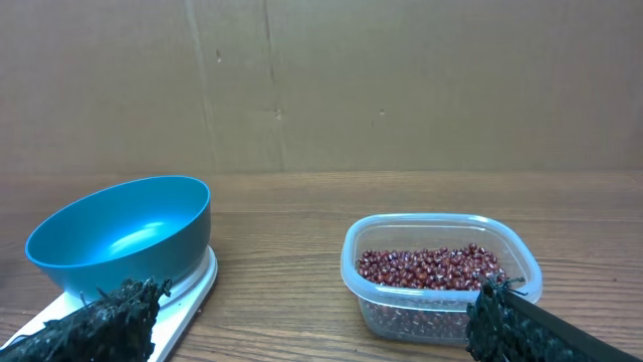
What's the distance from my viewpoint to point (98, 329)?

Depth: 7 centimetres.

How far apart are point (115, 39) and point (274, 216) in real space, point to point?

My estimate is 46 centimetres.

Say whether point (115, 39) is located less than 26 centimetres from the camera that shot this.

no

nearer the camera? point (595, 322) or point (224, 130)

Point (595, 322) is the nearer one.

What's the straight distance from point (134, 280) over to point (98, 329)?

About 24 centimetres.

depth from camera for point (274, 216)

That's 50 centimetres.

